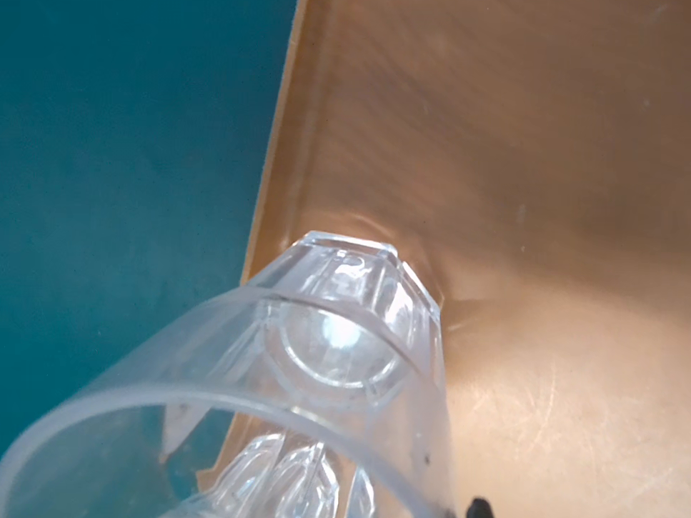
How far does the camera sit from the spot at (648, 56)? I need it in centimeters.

The camera is 11.9 centimeters from the spot at (648, 56).

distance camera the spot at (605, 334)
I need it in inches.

I'd say 5.4 inches.

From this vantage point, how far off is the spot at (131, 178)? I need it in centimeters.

Estimated at 22.4 centimeters.

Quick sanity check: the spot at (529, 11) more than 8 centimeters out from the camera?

yes

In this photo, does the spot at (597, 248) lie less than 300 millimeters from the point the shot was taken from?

yes

